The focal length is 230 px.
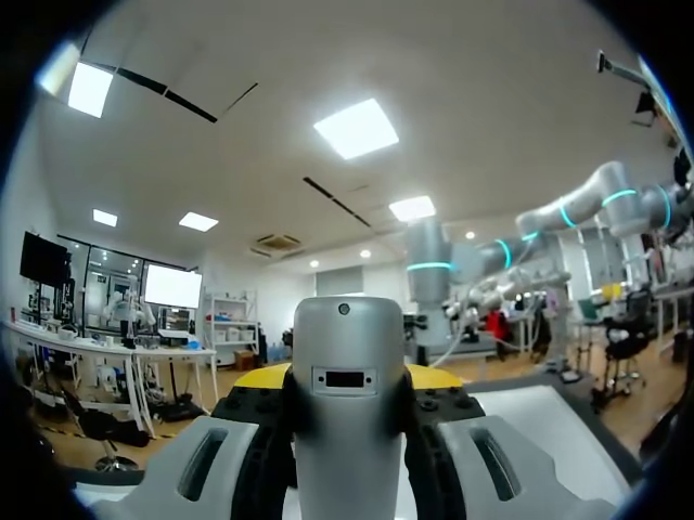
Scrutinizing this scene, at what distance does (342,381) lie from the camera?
7.8cm

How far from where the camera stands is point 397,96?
4.905ft

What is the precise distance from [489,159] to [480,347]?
2.126 m

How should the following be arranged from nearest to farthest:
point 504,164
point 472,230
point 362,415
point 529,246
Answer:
1. point 362,415
2. point 529,246
3. point 504,164
4. point 472,230

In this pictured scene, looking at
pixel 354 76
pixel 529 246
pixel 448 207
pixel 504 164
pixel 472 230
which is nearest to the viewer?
pixel 529 246

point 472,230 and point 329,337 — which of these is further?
point 472,230

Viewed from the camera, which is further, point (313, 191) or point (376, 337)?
point (313, 191)

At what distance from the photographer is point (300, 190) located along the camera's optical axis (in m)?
2.803

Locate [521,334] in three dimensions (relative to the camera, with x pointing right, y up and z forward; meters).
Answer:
(3.284, -1.290, 3.461)

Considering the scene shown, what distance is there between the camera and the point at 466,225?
3.893 metres

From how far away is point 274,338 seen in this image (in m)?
5.111

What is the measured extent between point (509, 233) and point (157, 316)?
19.344 feet

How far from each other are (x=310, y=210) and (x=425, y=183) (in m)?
1.712

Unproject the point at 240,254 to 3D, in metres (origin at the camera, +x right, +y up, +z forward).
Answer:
(-2.602, 0.327, 4.888)

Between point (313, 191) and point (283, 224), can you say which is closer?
point (313, 191)

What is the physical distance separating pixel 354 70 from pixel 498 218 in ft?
11.867

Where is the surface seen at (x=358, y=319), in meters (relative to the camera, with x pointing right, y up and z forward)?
(0.002, -0.019, 0.084)

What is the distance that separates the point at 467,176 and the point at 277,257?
4.394 m

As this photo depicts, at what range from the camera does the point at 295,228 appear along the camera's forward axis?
3.882 meters

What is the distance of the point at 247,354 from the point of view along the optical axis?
4.029m

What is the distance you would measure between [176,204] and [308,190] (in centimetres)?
203.0

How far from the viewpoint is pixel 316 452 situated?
0.071 meters

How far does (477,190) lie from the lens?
2818 millimetres
